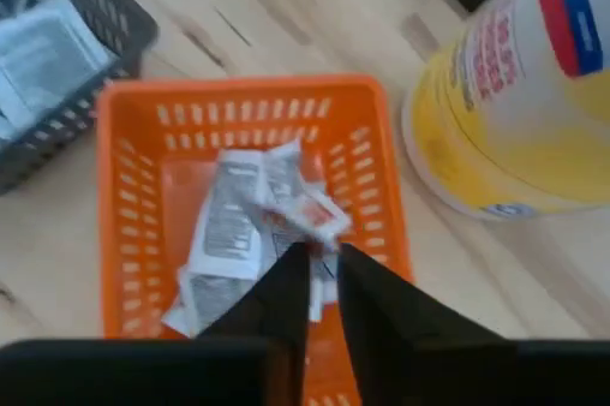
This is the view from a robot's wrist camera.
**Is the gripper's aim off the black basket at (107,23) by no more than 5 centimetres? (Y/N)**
N

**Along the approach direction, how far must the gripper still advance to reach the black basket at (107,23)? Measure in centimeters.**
9.9 centimetres

